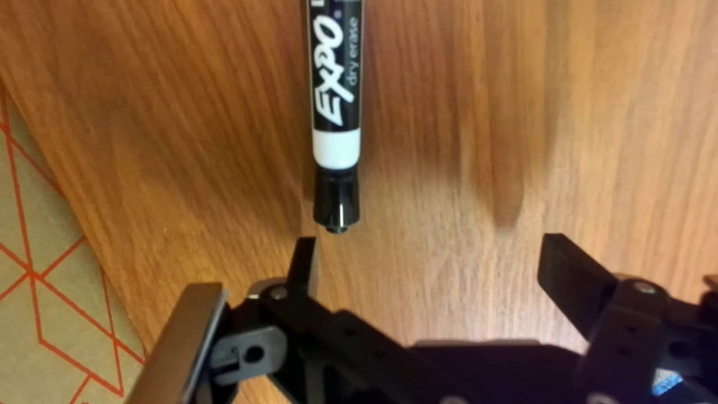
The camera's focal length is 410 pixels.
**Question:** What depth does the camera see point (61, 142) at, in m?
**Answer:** approximately 0.158 m

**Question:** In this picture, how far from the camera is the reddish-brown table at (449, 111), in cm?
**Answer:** approximately 15.6 cm

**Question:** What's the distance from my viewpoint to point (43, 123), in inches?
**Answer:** approximately 6.1 in

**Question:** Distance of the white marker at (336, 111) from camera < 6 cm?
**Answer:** no

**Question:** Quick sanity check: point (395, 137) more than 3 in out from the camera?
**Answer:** yes

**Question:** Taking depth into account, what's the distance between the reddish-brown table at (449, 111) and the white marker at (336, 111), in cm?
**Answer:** approximately 4.5 cm

